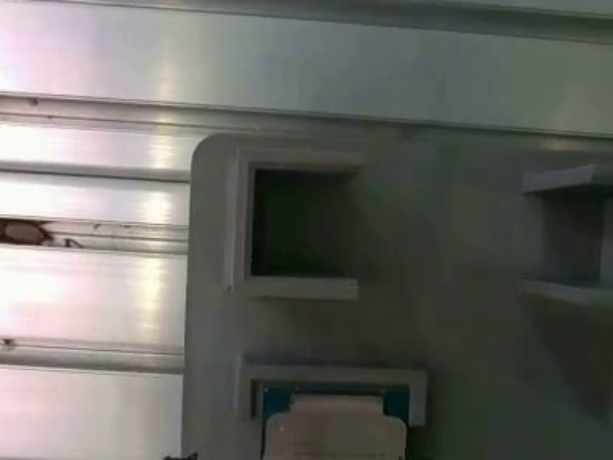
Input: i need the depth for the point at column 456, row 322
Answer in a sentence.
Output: The point at column 456, row 322 lies at roughly 20.6cm from the camera.
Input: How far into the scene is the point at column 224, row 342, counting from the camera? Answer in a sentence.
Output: From where the picture was taken, the point at column 224, row 342 is about 19.7cm away.
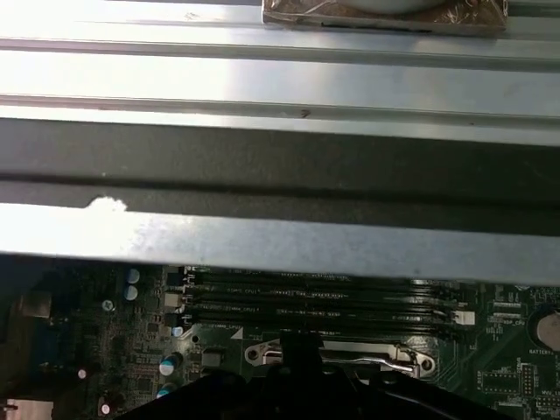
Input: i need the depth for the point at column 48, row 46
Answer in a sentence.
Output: The point at column 48, row 46 lies at roughly 23.2cm from the camera.
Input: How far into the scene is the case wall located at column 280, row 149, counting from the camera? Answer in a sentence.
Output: From where the picture was taken, the case wall located at column 280, row 149 is about 4.7cm away.
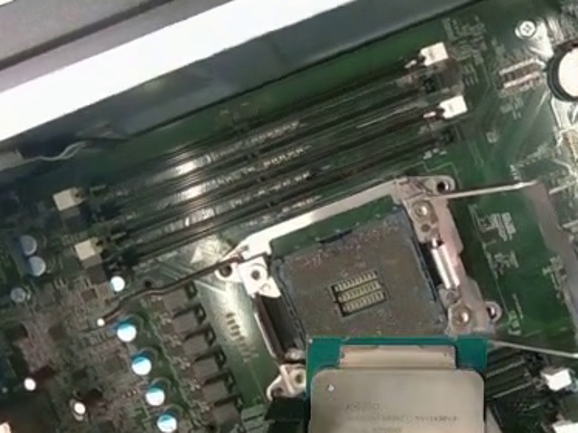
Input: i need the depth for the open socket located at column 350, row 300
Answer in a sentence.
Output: The open socket located at column 350, row 300 lies at roughly 25.1cm from the camera.
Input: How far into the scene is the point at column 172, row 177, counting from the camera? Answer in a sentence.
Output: From where the picture was taken, the point at column 172, row 177 is about 25.3cm away.
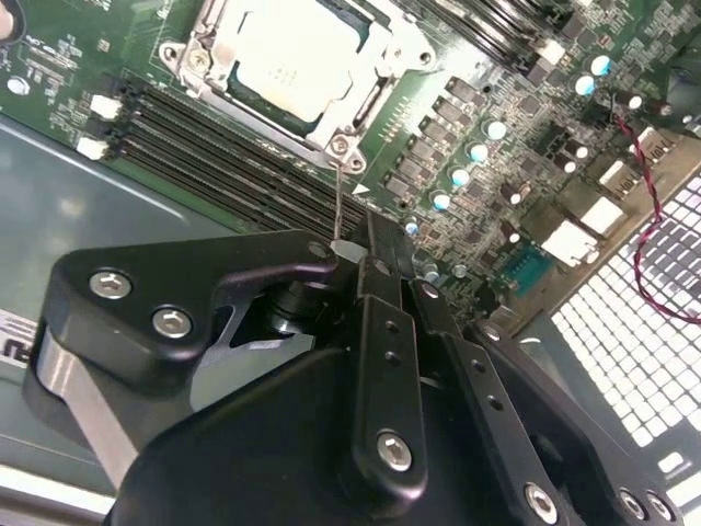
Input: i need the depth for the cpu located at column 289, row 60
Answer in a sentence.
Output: The cpu located at column 289, row 60 lies at roughly 18.3cm from the camera.
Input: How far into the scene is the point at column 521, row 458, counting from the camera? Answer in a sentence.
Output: From where the picture was taken, the point at column 521, row 458 is about 7.1cm away.
